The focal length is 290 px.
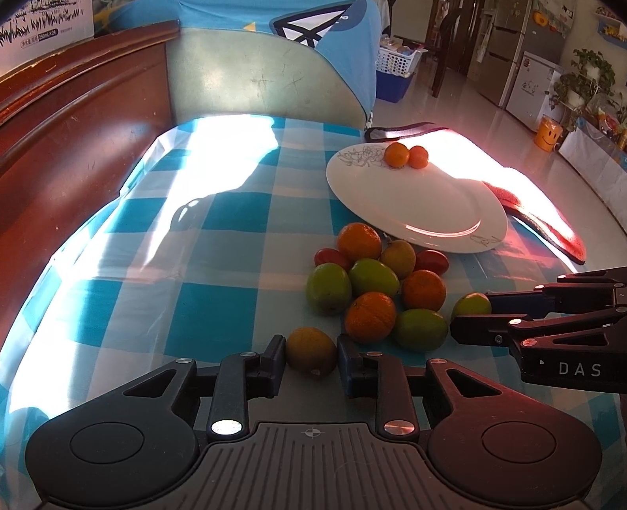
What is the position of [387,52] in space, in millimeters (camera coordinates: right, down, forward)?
(421, -1170, 1366)

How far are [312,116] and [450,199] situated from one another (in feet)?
0.802

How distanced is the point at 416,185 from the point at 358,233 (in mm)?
145

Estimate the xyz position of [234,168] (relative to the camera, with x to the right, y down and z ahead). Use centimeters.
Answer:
(-8.8, -9.8, 31.3)

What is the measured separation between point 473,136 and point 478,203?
1538 mm

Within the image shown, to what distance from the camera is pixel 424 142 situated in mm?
375

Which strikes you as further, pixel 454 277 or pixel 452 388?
pixel 454 277

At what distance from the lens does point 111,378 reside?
143 millimetres

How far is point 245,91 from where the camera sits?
387 millimetres

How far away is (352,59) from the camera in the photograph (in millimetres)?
348

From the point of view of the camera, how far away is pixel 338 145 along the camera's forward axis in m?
0.378

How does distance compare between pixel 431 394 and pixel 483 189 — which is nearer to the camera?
pixel 431 394

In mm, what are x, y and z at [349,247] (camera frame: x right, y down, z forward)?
(26, -5, 209)

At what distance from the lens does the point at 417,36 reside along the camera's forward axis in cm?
326.4

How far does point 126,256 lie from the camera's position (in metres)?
0.212

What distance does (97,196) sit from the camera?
24.3 centimetres

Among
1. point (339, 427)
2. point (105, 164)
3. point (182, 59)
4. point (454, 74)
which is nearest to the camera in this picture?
point (339, 427)

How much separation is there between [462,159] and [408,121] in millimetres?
1245

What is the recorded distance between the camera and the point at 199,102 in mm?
394

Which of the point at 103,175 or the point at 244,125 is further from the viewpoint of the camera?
the point at 244,125

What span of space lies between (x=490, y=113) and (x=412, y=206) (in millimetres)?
2586

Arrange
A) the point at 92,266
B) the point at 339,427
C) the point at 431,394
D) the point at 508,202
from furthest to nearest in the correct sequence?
the point at 508,202 > the point at 92,266 > the point at 431,394 > the point at 339,427

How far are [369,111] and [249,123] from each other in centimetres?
18.7
